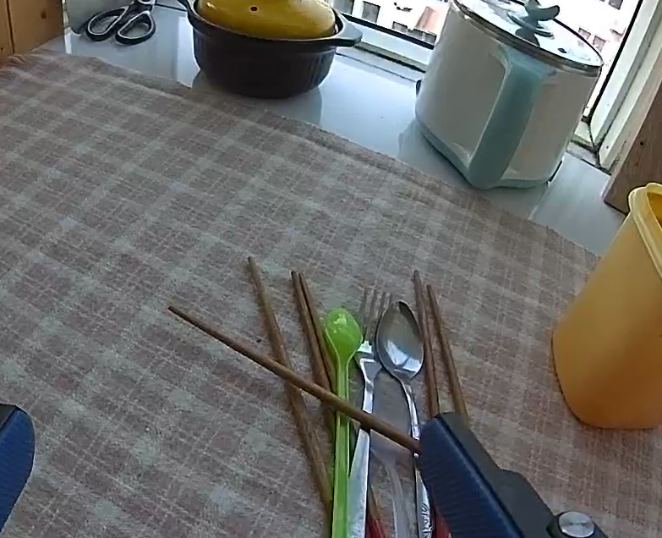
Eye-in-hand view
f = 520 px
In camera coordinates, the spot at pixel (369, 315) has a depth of 14 inches.
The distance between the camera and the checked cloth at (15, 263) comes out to 12 inches.
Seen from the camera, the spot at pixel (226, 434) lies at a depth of 11 inches.
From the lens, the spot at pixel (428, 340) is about 14 inches away.
